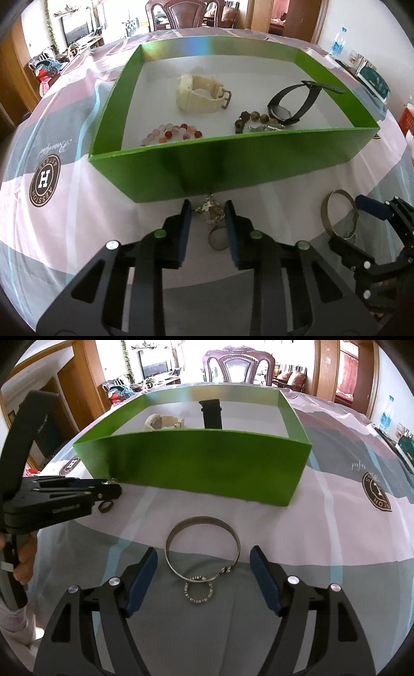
<question>How much distance separates the camera from point (291, 459)?</question>
<answer>0.103 metres</answer>
<question>How far away does point (145, 584) sit from the point where this was shot?</question>
<answer>0.085 metres</answer>
<question>Which of point (88, 578) and point (98, 617) is the camera farther from?</question>
<answer>point (88, 578)</answer>
<question>Tell me if point (289, 462) is farther away than point (112, 563).</question>
<answer>no</answer>
<question>Check whether the distance from the camera to point (186, 614) exceeds 0.04 metres.</question>
<answer>yes</answer>
<question>how far away is point (145, 584) from point (112, 563)</question>
<answer>0.067 metres</answer>
<question>Measure the straight-line distance from point (289, 462) to point (98, 617).</question>
<answer>0.210 metres</answer>
